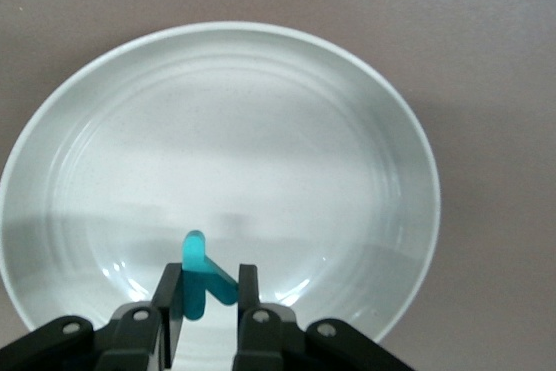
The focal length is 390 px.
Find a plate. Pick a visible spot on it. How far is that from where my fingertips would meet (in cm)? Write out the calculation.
Where the fingertips would meet: pixel (213, 289), depth ≈ 16.4 cm
Plate: pixel (250, 134), depth ≈ 17.8 cm
Forward = object depth − fingertip depth = 17.8 − 16.4 = 1.4 cm
Right of the fingertips ≈ 1.6 cm
Down from the fingertips ≈ -6.6 cm
Distance = √(forward² + right² + down²) = √(1.4² + 1.6² + (-6.6)²) = 6.9 cm
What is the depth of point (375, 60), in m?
0.18
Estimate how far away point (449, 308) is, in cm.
23.2
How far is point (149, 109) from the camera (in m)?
0.17
